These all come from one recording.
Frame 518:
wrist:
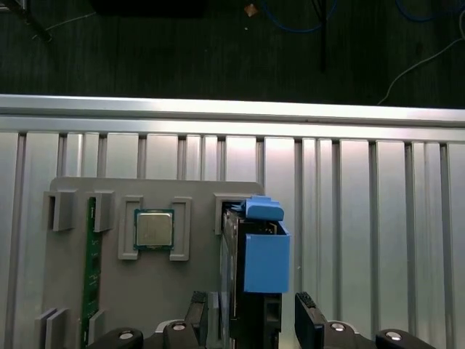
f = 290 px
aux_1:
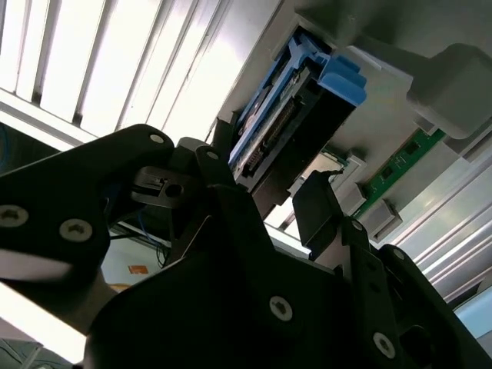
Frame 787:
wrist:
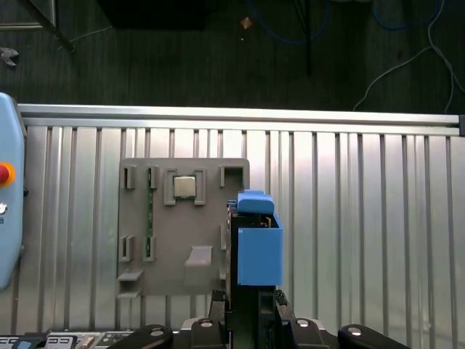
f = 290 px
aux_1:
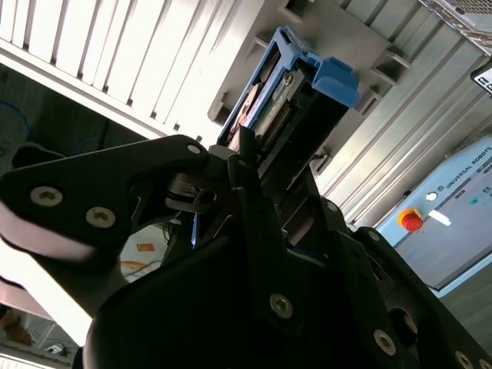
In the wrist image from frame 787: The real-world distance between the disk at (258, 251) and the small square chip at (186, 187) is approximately 0.33 metres.
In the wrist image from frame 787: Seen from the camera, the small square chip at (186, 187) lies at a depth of 0.45 metres.
